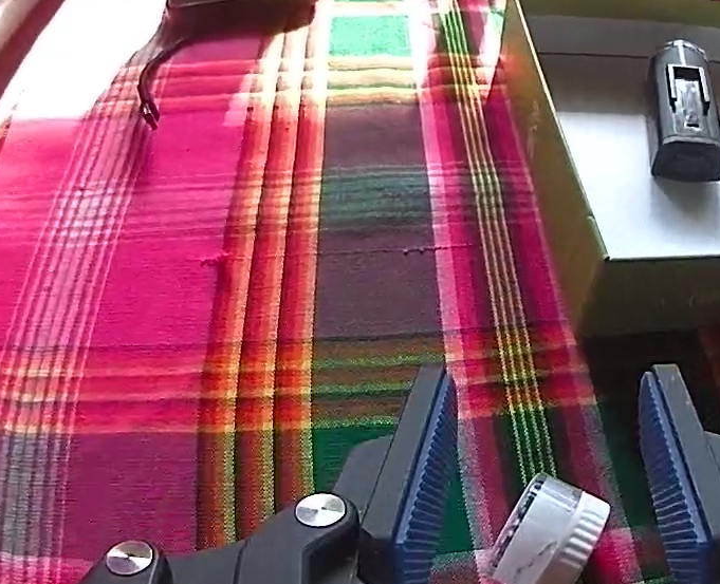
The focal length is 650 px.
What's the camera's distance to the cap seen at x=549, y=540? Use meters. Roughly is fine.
From where the picture was taken, the cap seen at x=549, y=540 is about 0.12 metres away.
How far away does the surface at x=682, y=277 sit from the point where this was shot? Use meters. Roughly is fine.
From the lens, the surface at x=682, y=277 is about 0.15 metres away.
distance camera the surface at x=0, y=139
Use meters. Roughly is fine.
The image puts the surface at x=0, y=139 at a depth of 0.25 metres.
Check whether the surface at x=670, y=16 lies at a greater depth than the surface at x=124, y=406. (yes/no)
yes
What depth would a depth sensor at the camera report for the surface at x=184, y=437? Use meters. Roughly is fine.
The scene depth at the surface at x=184, y=437 is 0.17 metres.
